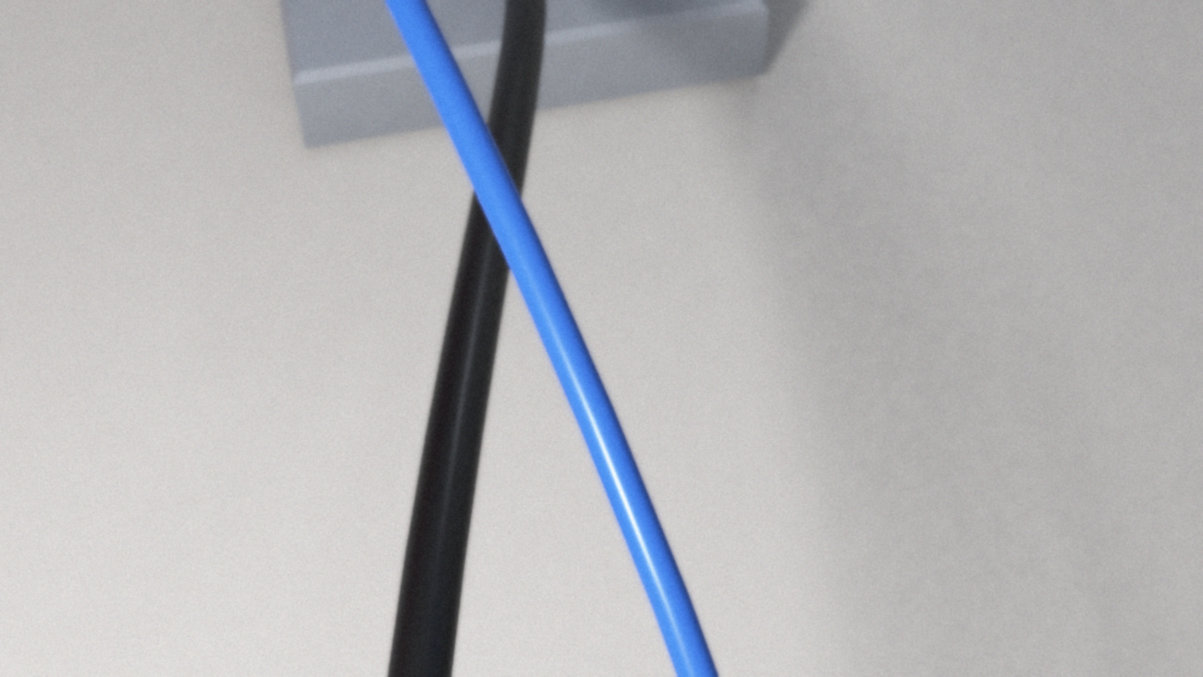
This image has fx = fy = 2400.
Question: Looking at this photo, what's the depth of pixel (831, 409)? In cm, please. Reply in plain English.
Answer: About 55.2 centimetres from the camera.

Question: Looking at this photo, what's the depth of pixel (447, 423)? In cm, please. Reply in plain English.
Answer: About 35.2 centimetres from the camera.

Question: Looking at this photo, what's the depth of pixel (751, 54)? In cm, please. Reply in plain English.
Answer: About 59.1 centimetres from the camera.

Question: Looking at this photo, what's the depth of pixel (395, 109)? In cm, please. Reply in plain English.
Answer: About 58.3 centimetres from the camera.

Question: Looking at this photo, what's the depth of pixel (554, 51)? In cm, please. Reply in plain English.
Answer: About 57.5 centimetres from the camera.

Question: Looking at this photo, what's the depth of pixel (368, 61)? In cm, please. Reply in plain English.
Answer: About 56.8 centimetres from the camera.

